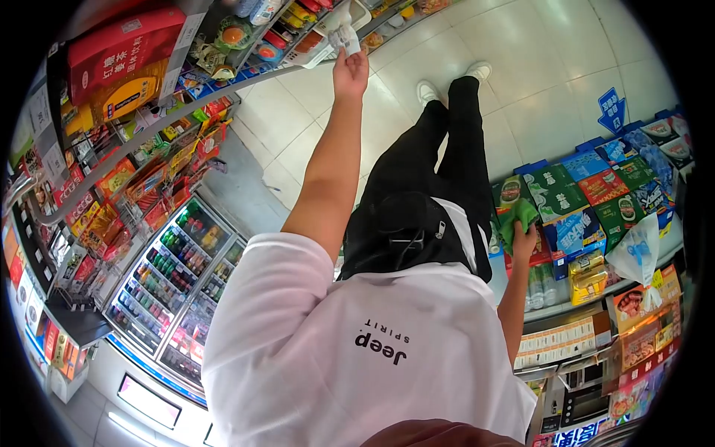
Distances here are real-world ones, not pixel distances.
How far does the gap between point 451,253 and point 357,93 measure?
364mm

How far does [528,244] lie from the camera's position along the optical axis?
436 mm

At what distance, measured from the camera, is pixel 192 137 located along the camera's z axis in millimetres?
1062

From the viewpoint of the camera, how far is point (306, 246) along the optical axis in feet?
0.798

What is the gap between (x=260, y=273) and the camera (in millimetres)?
198

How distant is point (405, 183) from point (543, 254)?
2.684 feet

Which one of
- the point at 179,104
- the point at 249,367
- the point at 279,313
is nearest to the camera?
the point at 249,367

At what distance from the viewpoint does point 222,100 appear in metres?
1.162

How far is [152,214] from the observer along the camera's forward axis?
104.2cm

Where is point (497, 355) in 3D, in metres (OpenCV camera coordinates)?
(0.181, 0.161, 0.207)

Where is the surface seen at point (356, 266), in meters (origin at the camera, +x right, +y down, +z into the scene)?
(0.009, 0.075, 0.424)

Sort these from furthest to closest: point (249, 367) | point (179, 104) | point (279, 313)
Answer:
point (179, 104) > point (279, 313) > point (249, 367)

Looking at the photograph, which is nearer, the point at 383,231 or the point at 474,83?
the point at 383,231

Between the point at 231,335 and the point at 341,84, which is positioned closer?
the point at 231,335

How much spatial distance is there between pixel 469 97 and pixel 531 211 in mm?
586

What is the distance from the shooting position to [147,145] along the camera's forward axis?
3.002 feet

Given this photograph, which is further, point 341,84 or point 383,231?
point 341,84

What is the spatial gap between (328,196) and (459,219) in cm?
27.7

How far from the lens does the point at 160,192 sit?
113.9 cm

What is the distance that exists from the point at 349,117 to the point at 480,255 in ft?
1.191

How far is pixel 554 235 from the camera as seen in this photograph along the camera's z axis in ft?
2.148

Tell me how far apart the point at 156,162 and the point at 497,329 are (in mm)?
1467

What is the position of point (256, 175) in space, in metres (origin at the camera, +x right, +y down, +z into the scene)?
(-0.818, -0.432, 1.814)
